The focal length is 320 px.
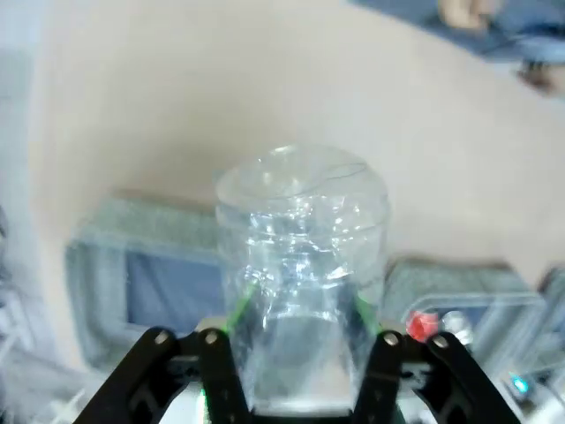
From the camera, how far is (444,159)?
342 millimetres

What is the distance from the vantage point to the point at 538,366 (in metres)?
0.483

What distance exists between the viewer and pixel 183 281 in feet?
1.223

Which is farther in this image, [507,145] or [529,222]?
[529,222]

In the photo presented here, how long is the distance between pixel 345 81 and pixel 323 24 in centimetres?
6.2

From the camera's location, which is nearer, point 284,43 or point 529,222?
point 284,43

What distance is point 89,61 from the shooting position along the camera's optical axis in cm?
25.8

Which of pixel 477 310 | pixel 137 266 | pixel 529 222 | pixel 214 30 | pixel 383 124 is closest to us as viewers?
pixel 214 30

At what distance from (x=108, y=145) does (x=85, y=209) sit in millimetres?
86

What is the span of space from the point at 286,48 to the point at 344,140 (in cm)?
11.1

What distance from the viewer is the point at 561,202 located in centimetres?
39.2

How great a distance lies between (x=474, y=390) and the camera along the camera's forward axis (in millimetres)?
76

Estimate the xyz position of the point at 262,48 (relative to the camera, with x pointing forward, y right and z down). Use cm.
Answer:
(27.6, -2.2, -16.0)

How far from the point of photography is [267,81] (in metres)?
0.290

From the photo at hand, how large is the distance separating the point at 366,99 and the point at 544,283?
0.503 m

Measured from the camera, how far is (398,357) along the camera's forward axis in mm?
93

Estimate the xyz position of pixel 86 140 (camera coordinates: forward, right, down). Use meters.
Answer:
(0.292, -0.215, -0.082)
